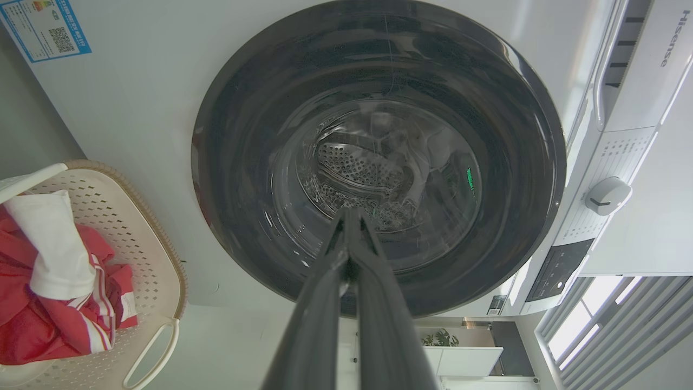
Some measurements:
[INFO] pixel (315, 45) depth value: 27.1cm
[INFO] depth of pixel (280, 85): 30.2cm
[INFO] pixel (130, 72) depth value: 31.9cm
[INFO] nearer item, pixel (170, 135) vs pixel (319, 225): Pixel (170, 135)
